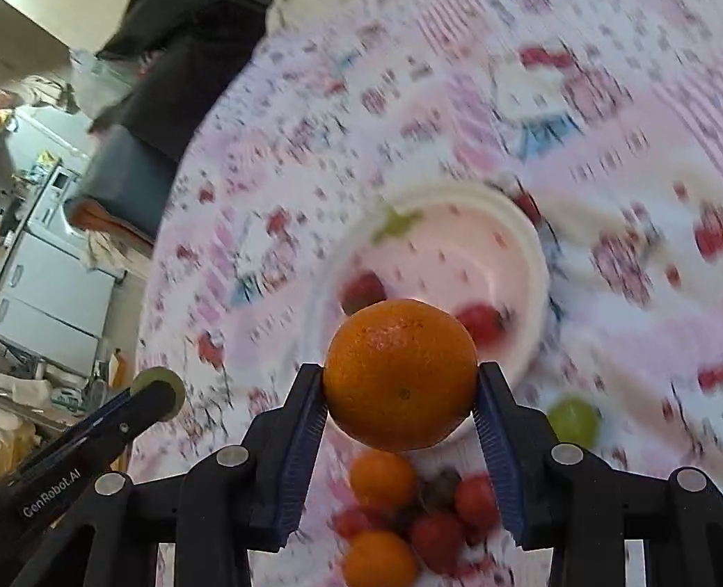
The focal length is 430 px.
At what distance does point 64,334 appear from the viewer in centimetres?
213.9

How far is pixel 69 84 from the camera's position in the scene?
237.0cm

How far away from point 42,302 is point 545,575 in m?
2.762

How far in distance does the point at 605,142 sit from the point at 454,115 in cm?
14.6

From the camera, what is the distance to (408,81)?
0.430 metres

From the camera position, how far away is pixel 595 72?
26.3 centimetres

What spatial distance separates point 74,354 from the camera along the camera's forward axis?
85.14 inches

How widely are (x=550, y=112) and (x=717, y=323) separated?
0.658 feet

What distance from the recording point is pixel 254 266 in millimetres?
440

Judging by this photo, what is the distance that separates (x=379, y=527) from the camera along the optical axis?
0.797 ft

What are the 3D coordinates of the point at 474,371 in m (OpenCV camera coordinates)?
(0.030, 0.021, 0.110)

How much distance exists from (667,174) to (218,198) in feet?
1.673

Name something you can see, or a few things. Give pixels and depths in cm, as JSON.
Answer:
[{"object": "orange", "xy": [401, 374], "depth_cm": 10.4}]

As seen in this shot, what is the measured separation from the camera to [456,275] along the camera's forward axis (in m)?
0.309

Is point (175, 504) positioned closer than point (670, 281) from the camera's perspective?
Yes

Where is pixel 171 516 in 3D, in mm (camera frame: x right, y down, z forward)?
(-36, 42, 67)

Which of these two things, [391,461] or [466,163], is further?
[466,163]
